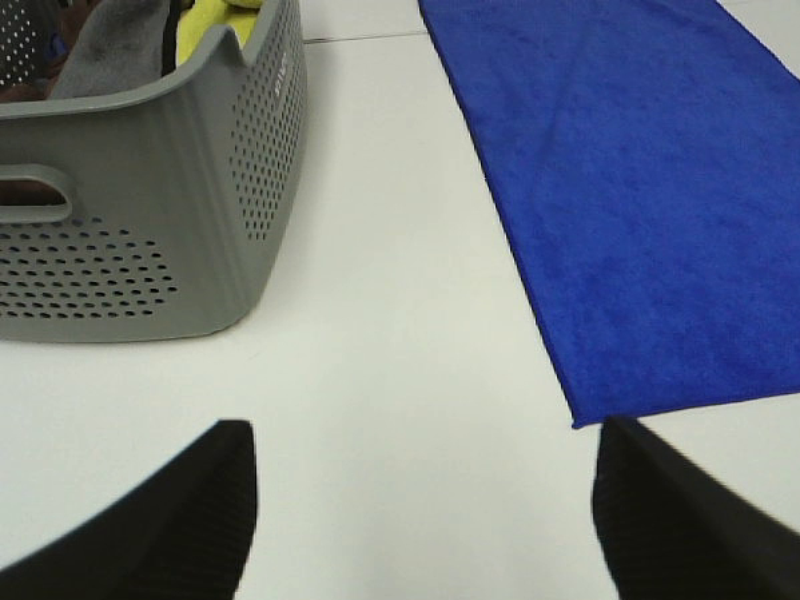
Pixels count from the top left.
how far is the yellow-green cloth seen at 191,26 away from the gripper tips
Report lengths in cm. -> The gap is 43.4 cm.
